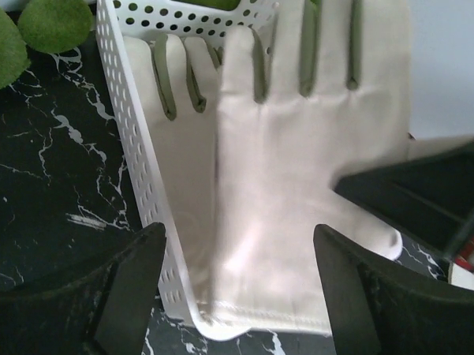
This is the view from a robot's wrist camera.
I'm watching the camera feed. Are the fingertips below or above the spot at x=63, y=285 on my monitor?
Above.

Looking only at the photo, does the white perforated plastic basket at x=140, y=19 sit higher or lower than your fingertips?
Higher.

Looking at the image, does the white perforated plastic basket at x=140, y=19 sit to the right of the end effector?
No.

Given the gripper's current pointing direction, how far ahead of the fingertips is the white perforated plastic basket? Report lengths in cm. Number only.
21.9

